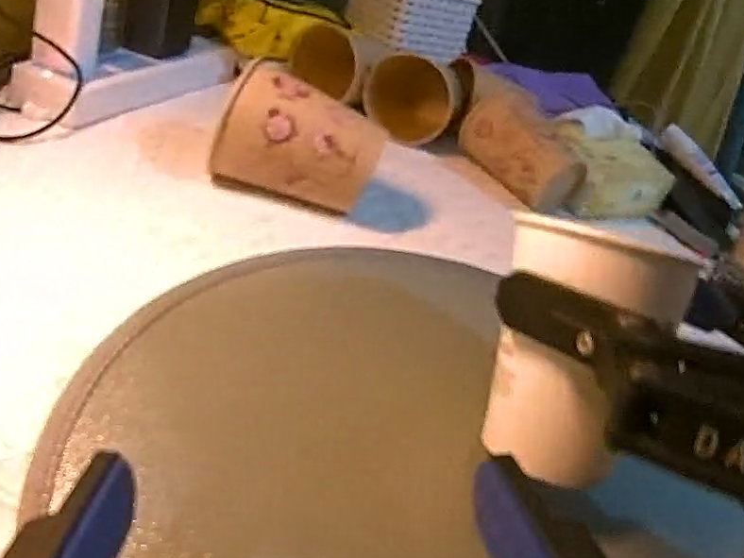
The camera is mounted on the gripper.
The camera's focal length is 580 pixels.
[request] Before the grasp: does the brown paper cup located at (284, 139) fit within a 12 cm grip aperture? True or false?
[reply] true
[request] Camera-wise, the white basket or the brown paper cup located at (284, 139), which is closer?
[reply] the brown paper cup
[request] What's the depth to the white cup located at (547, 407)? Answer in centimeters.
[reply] roughly 17.2 cm
